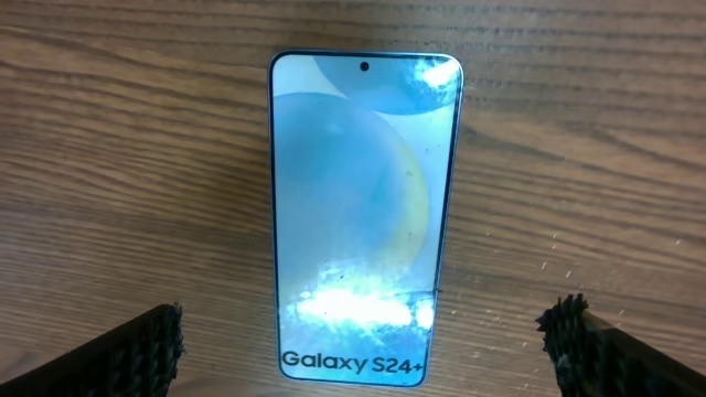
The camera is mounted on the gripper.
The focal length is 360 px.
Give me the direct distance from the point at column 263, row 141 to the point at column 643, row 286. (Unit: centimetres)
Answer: 19.0 centimetres.
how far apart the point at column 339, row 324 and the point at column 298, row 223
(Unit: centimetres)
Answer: 5.5 centimetres.
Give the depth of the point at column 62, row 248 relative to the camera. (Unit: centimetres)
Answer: 17.6 centimetres.
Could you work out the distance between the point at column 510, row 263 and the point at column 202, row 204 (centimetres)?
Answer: 14.7 centimetres.
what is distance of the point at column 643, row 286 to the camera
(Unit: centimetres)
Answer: 16.9 centimetres.
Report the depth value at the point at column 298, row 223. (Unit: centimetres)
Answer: 15.9 centimetres.
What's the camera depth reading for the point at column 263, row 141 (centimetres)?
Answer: 15.6 centimetres.
